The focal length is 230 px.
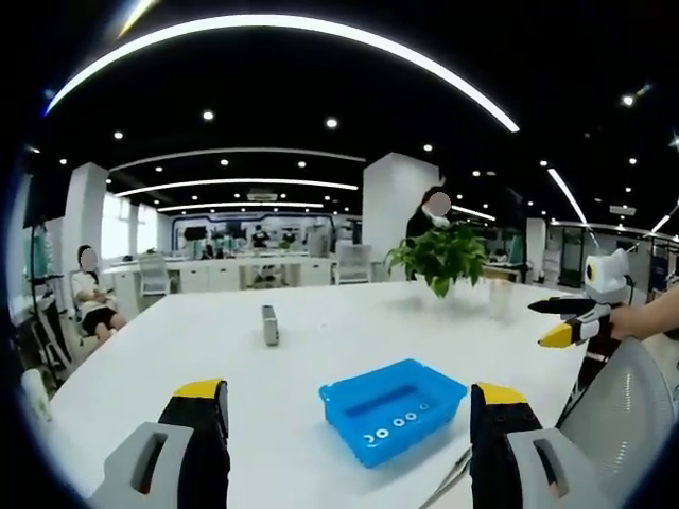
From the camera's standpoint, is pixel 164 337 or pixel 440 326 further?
pixel 440 326

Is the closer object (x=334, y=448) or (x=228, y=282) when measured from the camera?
(x=334, y=448)

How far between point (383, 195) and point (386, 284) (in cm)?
263.3

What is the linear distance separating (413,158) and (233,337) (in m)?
3.754

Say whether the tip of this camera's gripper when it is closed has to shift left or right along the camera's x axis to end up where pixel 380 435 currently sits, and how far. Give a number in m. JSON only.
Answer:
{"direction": "right", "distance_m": 0.032}

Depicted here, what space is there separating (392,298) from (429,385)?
0.660 meters

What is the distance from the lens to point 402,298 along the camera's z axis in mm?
956

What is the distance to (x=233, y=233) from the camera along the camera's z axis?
498.6 cm

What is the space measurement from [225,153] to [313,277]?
111.95 inches

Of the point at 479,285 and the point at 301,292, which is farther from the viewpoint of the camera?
the point at 479,285

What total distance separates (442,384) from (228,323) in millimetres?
586

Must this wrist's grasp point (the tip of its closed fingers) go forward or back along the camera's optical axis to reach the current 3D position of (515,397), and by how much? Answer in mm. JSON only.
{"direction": "back", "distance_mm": 42}

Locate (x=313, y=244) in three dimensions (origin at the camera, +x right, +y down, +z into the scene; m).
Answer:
(-0.624, -0.520, 3.562)

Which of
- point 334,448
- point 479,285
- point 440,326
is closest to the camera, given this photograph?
point 334,448

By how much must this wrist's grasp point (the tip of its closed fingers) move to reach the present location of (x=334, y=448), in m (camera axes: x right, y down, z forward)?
(-0.024, 0.146, 0.094)

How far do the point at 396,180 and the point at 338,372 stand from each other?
11.065 ft

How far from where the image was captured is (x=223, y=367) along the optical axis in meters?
0.360

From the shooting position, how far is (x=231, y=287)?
237.6 centimetres

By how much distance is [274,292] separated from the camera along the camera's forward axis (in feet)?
3.314

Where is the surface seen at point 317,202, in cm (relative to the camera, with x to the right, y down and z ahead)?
(-85.0, -184.3, 527.6)

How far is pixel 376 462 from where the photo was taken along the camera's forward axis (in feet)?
0.586

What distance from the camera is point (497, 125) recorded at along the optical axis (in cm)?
199.0

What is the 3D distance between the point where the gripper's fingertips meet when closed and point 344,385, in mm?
180

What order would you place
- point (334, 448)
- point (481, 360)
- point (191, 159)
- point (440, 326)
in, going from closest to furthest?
point (334, 448)
point (481, 360)
point (440, 326)
point (191, 159)

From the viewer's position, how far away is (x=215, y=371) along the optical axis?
13.39 inches

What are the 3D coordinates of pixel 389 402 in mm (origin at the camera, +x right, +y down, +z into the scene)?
(57, 189, 295)

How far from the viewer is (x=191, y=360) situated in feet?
1.173
